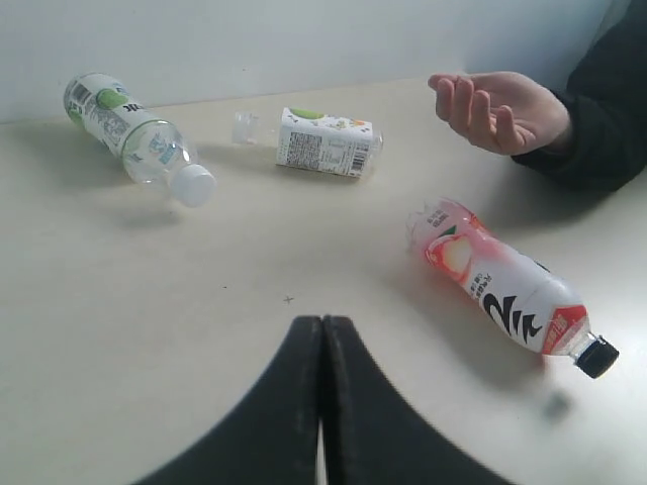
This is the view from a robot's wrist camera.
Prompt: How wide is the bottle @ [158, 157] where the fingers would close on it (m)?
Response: 0.056 m, roughly.

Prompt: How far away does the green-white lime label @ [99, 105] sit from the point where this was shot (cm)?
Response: I'd estimate 53.3 cm.

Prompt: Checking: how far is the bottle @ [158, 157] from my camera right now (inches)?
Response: I'd estimate 19.5 in.

